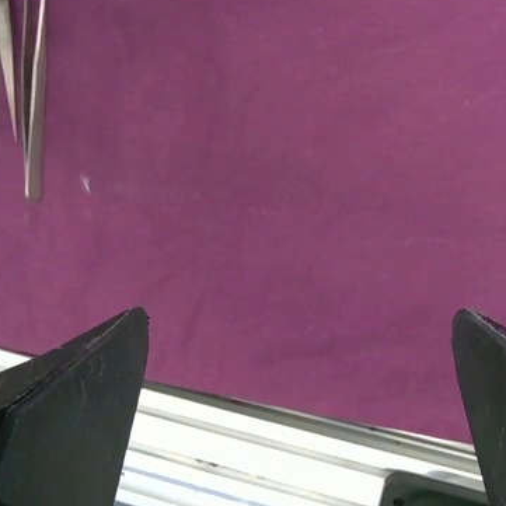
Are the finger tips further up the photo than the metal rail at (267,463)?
Yes.

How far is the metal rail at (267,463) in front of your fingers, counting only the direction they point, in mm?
Still 42 mm.

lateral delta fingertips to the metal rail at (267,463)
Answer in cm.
My estimate is 2.2 cm to the left.

